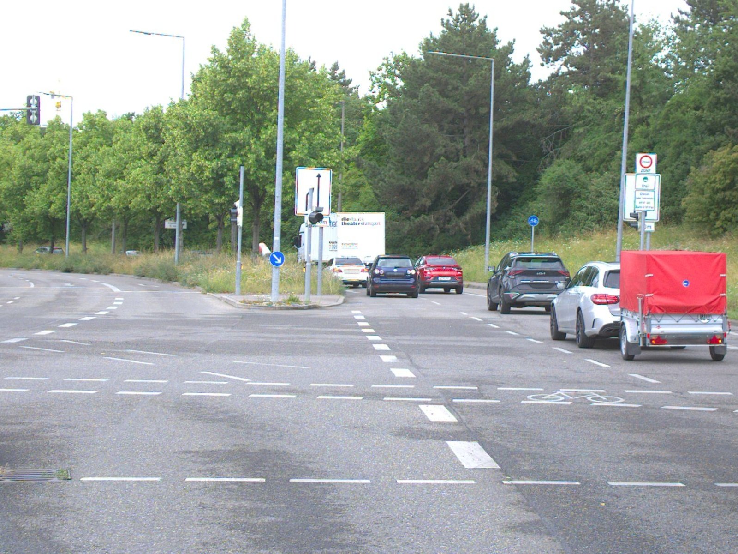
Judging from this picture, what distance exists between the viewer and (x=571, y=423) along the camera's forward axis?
14.2 meters

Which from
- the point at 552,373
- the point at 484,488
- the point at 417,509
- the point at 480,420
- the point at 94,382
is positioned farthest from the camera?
the point at 552,373

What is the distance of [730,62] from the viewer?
77.5 m

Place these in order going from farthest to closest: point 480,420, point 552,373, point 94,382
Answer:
point 552,373, point 94,382, point 480,420

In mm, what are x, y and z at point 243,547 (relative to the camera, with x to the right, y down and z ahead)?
(-642, 1369, 8060)

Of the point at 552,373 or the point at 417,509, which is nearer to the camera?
the point at 417,509

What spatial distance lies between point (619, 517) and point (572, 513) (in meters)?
0.29

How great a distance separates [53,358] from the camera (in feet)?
71.3

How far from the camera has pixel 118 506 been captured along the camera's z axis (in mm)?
9230

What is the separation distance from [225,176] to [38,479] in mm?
50652

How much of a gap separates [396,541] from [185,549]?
1106mm

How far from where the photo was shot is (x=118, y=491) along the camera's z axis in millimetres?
9845

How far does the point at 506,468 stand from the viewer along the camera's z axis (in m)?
11.1

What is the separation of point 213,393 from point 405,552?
8.86m

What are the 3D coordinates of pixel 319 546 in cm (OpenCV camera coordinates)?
(-25, 137, 811)

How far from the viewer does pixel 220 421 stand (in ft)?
45.1

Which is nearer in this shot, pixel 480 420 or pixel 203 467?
pixel 203 467

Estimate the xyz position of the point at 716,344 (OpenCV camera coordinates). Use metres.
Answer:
(4.87, 0.94, 22.27)

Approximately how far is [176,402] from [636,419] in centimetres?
444

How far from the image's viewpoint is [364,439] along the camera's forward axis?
12.6 m

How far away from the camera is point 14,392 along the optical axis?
16.3 meters

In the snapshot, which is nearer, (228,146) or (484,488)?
(484,488)

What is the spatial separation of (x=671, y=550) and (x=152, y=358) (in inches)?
578
